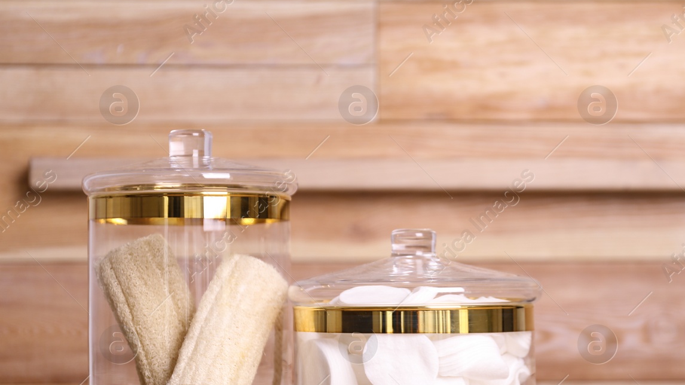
<question>What's the depth to the shorter glass jar at x=412, y=369? Write numbers in words.</question>
<answer>thirty-seven inches</answer>
<question>Depth estimate for the glass jar lid at x=413, y=295, please. Write numbers in words.</question>
<answer>thirty-eight inches</answer>
<question>depth of the gold band on jar at x=413, y=318
Write numbers in words.</question>
<answer>thirty-eight inches</answer>
<question>What's the distance from my viewpoint to the rolled loofah at x=148, y=312? Write numbers in words.</question>
<answer>thirty-nine inches</answer>
<question>Is the surface at x=8, y=287 or is the glass jar at x=189, y=319 the farther one from the camera?</question>
<answer>the surface at x=8, y=287</answer>
<question>How far is the rolled loofah at x=148, y=312 to the shorter glass jar at x=412, y=369? Write numbers in words.</question>
<answer>eight inches</answer>
<question>From where this photo was taken, how far away is the surface at x=311, y=299? Write numbers in words.</question>
<answer>thirty-nine inches</answer>
<question>What's the distance to the surface at x=118, y=318 from the camera position? Write numbers in words.</question>
<answer>thirty-nine inches</answer>
